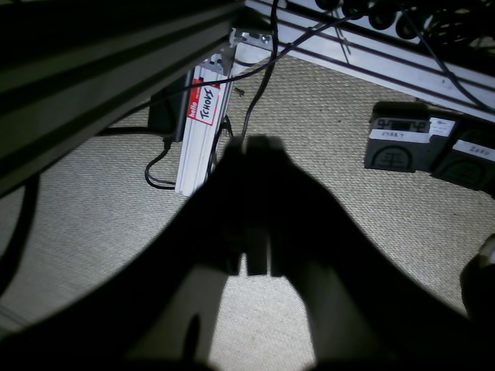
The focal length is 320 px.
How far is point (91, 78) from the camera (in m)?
0.19
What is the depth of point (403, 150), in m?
0.58
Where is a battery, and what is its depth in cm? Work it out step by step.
Location: (412, 128)
Opposite edges: (369, 133), (447, 140)
Apparent size = sqrt((447 - 369)^2 + (140 - 133)^2) = 78 px
Physical size: about 13.1 cm
Distance = focal length * physical size / apparent size = 320 * 13.1 / 78 = 53.7 cm
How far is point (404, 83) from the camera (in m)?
0.49
